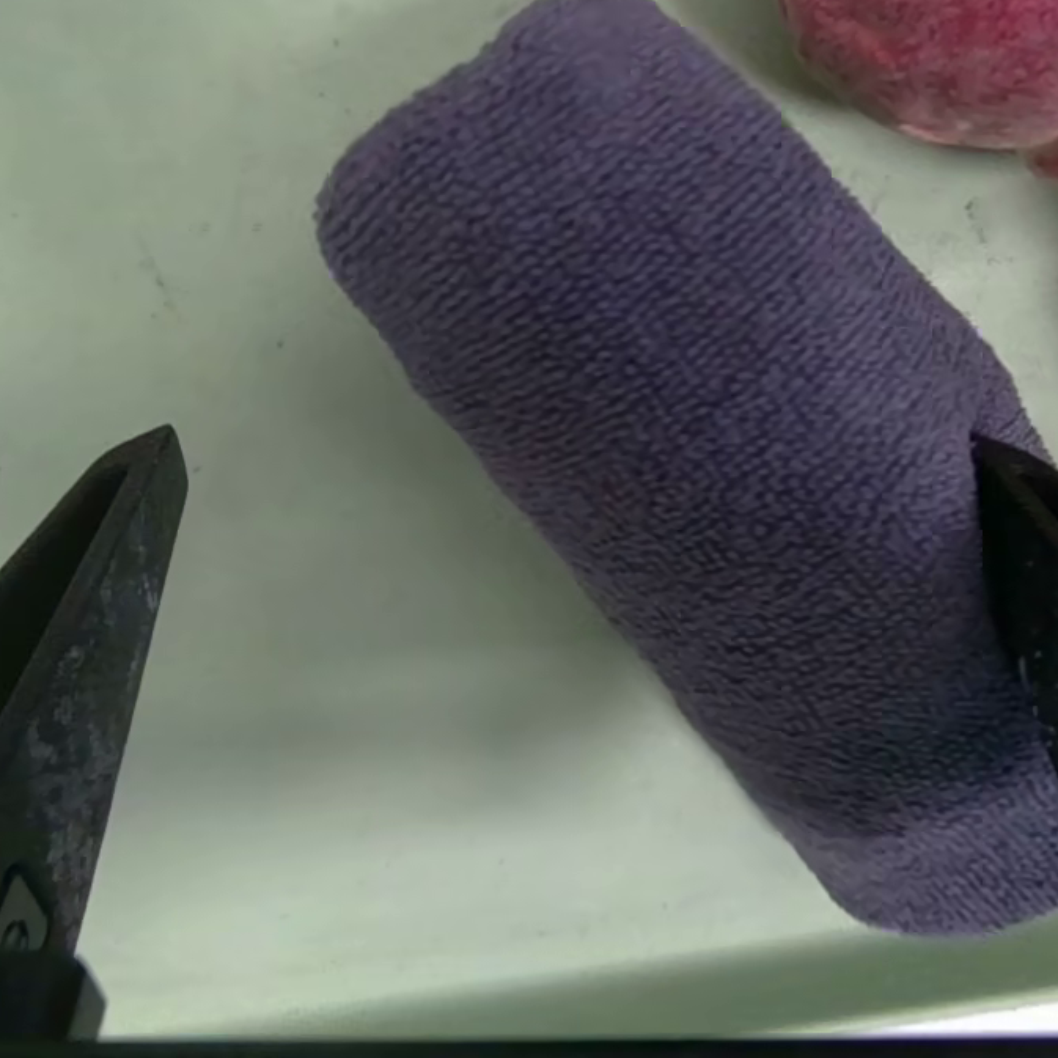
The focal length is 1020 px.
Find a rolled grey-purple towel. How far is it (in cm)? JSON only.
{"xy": [701, 444], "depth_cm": 9.9}
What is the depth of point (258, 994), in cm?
16.4
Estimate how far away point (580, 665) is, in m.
0.152
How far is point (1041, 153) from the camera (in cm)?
10.7
